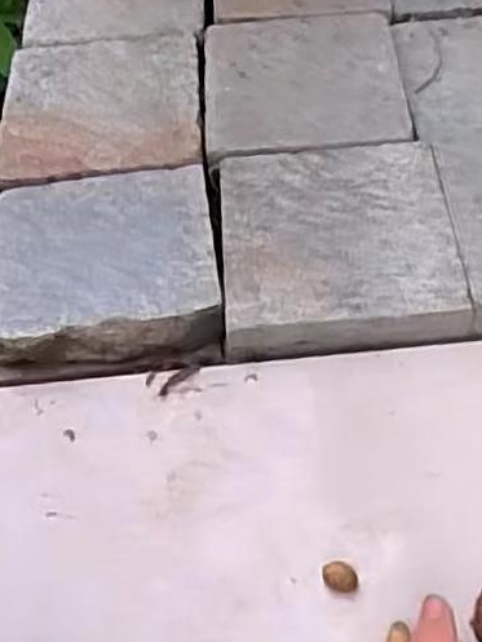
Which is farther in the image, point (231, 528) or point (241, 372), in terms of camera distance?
point (241, 372)

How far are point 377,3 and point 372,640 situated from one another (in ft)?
1.584

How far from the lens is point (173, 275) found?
1.719 ft

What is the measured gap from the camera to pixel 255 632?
43.1 centimetres

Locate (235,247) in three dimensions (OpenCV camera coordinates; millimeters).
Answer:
(-3, -47, 538)

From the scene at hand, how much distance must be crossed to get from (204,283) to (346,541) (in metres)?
0.172

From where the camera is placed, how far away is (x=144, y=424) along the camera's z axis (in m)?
0.499

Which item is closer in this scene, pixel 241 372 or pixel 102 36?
pixel 241 372

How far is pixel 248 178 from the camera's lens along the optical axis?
573 millimetres

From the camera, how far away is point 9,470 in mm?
487

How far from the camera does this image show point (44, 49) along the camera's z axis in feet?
2.130

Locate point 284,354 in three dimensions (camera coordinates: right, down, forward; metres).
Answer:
(0.027, 0.020, 0.522)

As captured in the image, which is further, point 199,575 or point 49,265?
point 49,265

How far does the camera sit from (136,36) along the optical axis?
0.657 metres

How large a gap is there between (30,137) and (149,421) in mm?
236

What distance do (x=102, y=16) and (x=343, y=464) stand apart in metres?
0.419

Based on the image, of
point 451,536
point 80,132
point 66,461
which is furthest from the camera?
point 80,132

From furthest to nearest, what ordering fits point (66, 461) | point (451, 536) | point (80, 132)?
1. point (80, 132)
2. point (66, 461)
3. point (451, 536)

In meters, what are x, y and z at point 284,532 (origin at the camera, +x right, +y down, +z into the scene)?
(0.023, 0.110, 0.456)

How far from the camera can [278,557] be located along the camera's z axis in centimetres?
44.9

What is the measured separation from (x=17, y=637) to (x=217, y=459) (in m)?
0.135

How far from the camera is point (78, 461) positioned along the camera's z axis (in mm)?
490

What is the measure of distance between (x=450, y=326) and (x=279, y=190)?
0.476 ft
